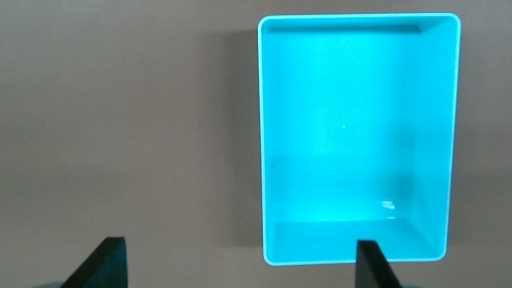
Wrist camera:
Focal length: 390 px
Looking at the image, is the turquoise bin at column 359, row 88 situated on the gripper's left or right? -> right
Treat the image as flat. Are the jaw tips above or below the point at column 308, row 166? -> below
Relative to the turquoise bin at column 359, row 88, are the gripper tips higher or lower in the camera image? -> lower
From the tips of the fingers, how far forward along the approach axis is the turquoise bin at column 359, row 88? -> 39.6 centimetres
